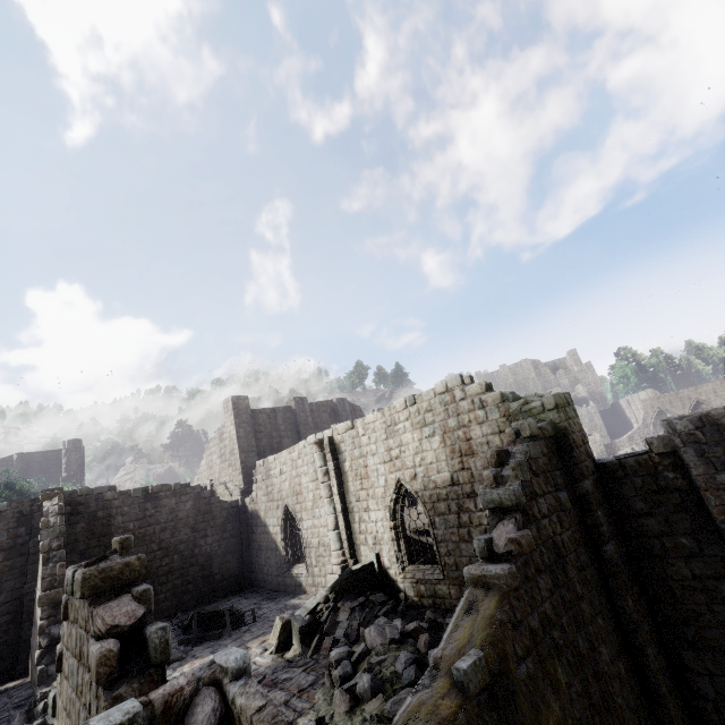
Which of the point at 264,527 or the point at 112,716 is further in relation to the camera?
the point at 264,527

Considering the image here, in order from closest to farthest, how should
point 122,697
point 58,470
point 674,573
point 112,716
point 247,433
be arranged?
point 112,716 < point 122,697 < point 674,573 < point 247,433 < point 58,470

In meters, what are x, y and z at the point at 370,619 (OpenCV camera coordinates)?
(0.26, 7.79, 11.01)

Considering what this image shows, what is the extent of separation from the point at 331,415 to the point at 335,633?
2020 centimetres

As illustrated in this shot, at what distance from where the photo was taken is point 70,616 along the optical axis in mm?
5891

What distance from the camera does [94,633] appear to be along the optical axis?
14.7 ft

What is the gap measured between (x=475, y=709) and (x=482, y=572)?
1.93m

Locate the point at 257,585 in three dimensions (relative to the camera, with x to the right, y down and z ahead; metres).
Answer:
(-5.98, 12.70, 20.69)

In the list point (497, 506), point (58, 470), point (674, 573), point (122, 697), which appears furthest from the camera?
point (58, 470)

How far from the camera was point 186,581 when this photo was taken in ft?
64.2

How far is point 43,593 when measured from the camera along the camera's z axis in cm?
1241

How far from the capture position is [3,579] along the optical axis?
15422mm

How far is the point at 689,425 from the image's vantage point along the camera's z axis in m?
8.47

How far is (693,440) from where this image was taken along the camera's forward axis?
8.39 metres

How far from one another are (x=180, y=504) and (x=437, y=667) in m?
19.6

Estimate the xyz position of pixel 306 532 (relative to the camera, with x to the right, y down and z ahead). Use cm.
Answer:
(-273, 830, 1764)

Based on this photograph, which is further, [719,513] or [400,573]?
[400,573]

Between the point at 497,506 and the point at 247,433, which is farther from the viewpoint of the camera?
the point at 247,433

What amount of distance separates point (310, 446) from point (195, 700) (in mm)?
14254

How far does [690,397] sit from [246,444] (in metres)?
53.4

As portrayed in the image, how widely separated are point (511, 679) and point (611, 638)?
13.0 feet

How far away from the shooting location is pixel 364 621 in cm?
1113

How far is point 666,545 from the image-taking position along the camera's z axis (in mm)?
8711
